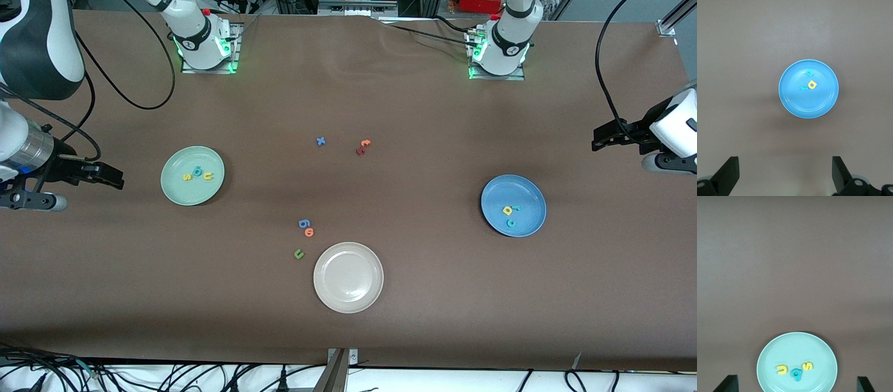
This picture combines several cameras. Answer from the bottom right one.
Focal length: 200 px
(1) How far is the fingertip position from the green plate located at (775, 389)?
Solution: Approx. 39.2 cm
